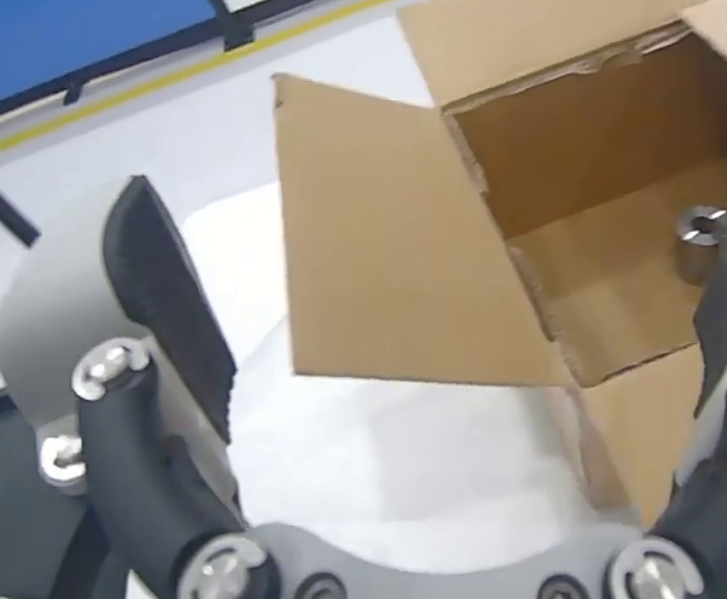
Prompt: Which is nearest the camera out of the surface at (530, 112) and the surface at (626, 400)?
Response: Closer: the surface at (626, 400)

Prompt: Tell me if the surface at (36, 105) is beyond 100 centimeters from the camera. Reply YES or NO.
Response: YES

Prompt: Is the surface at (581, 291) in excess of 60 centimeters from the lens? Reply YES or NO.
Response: NO

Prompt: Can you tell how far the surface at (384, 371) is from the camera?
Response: Maybe 23.7 centimeters.

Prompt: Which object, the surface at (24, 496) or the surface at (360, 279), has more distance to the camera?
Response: The surface at (24, 496) is deeper.

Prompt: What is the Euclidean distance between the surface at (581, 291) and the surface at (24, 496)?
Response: Around 73.4 centimeters.

